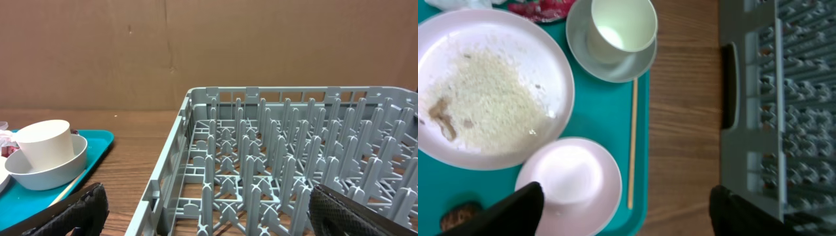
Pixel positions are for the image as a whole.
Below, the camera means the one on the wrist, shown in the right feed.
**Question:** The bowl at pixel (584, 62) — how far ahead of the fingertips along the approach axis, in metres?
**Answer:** Something like 0.193 m.

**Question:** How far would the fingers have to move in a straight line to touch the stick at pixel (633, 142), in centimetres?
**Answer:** About 22.3 cm from the stick at pixel (633, 142).

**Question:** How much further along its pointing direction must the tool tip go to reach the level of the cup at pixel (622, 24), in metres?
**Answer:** Something like 0.187 m.

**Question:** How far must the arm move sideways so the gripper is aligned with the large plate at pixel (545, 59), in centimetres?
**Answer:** Close to 10.6 cm left.

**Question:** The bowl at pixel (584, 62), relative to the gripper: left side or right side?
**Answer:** Looks like left.

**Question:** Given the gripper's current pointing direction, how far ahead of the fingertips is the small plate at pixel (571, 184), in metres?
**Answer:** About 0.138 m.

